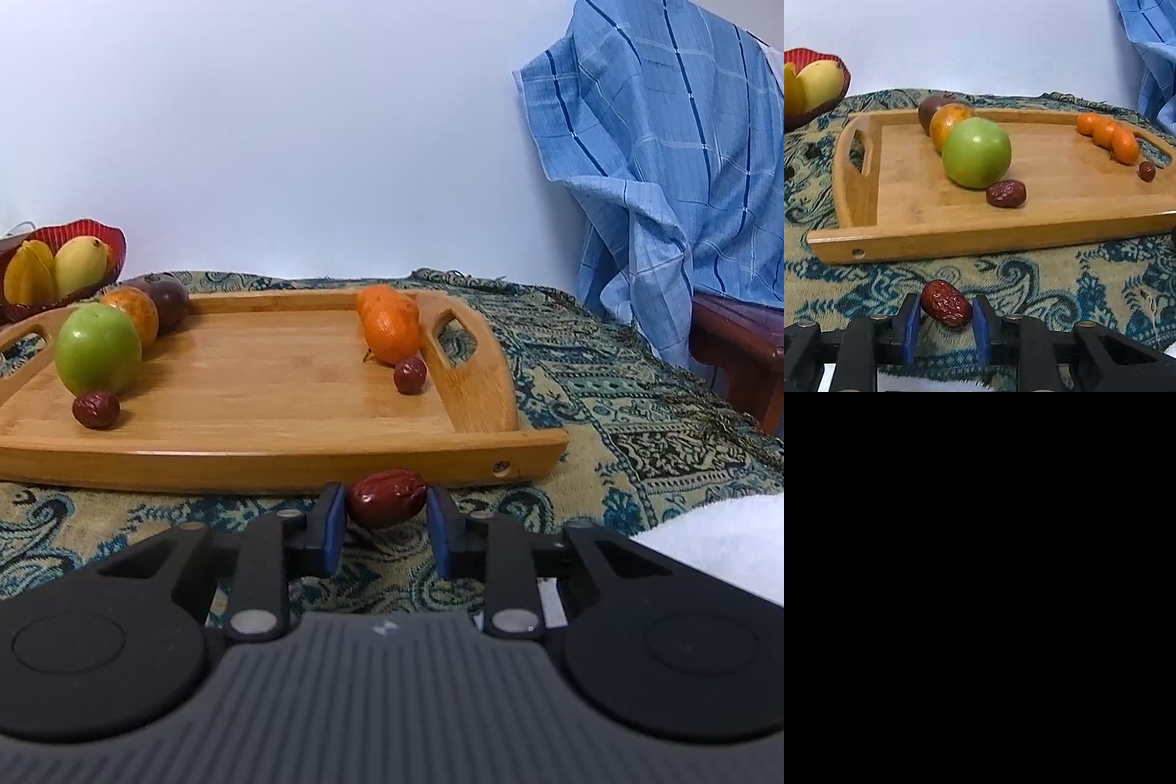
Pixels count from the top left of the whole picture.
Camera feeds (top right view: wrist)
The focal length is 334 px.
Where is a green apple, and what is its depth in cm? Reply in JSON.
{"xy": [976, 152], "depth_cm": 25.9}
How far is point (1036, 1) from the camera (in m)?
0.642
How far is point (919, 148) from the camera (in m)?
0.354
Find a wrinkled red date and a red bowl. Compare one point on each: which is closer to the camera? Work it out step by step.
Wrinkled red date: at (946, 309), depth ≈ 15.2 cm
Red bowl: at (789, 91), depth ≈ 42.5 cm
Depths: 15.2 < 42.5
Answer: wrinkled red date
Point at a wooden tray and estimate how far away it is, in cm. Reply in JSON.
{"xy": [1062, 225], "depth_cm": 22.5}
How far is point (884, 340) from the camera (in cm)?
9.7
